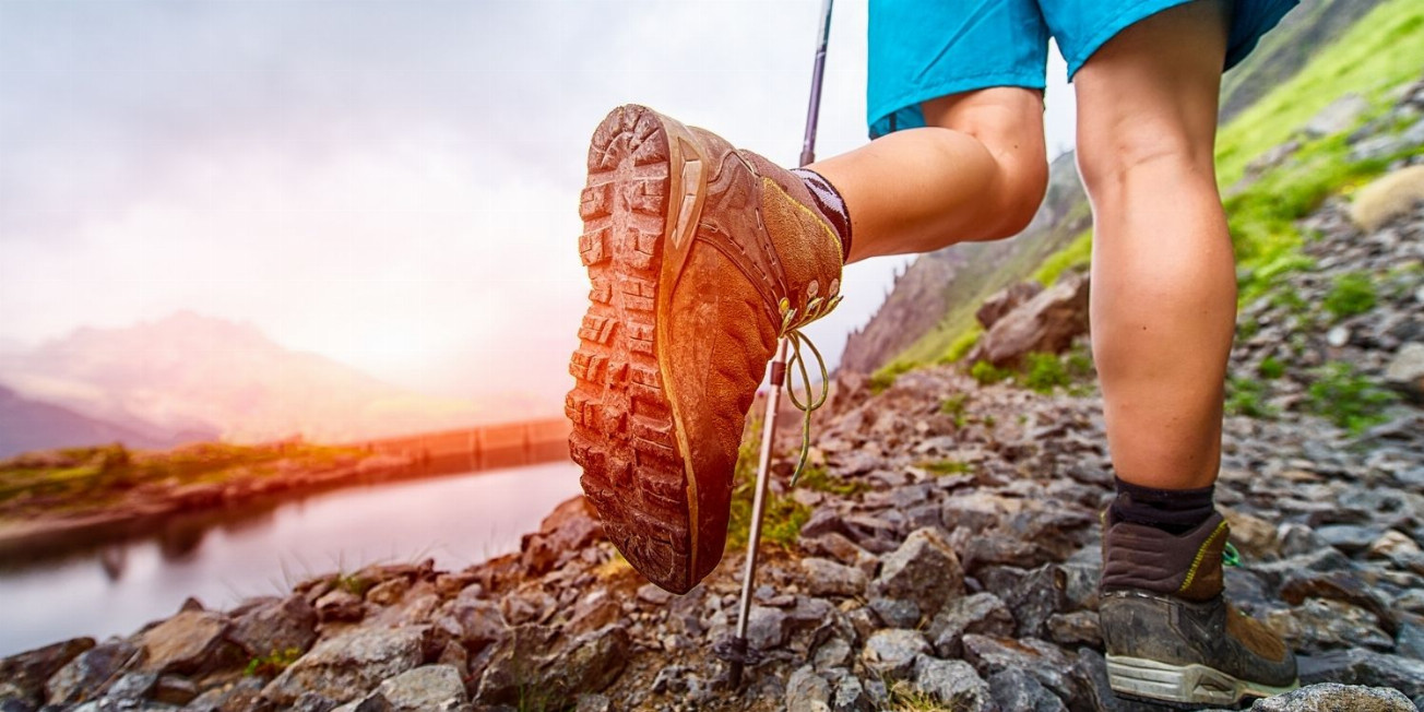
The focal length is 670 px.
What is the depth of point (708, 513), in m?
0.420
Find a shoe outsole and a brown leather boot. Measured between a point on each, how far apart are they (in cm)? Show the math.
Shoe outsole: at (628, 354), depth ≈ 42.2 cm
Brown leather boot: at (680, 328), depth ≈ 41.8 cm
Gap across the image ≈ 3.7 cm
Depth gap = 42.2 - 41.8 = 0.4 cm
Distance = √(gap across the image² + depth gap²) = √(3.7² + 0.4²) = 3.7 cm
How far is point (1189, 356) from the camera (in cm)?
46.4
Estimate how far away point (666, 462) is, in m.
0.408
